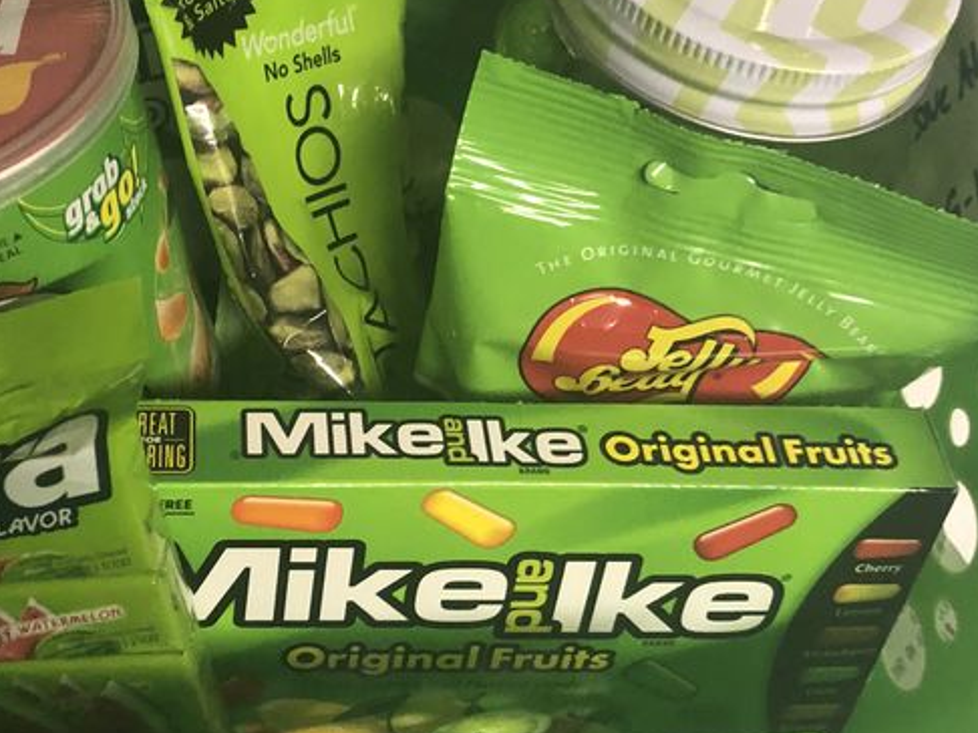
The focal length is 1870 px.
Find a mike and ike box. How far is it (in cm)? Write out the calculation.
Location: (538, 570)
Edges: (188, 570), (918, 564)
Size in pixels = √((918 − 188)² + (570 − 564)²) = 730 px
Actual size ≈ 13.3 cm
Depth = focal length × actual size ÷ size in pixels = 1870 × 13.3 ÷ 730 = 34.1 cm
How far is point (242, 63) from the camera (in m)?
0.374
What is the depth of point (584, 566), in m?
0.341
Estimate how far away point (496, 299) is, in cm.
34.8
